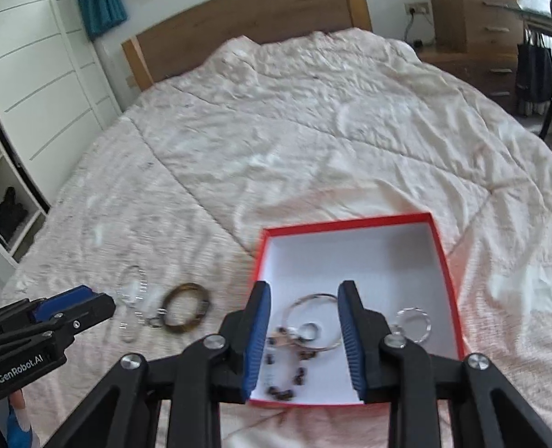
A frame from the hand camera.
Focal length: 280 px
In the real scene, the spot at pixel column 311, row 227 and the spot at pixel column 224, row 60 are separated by 114.0 cm, point to point.
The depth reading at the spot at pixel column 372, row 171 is 42.4 cm.
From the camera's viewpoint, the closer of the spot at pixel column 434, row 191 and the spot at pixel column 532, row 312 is the spot at pixel column 532, row 312.
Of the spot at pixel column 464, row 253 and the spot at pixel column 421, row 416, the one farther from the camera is the spot at pixel column 464, row 253.
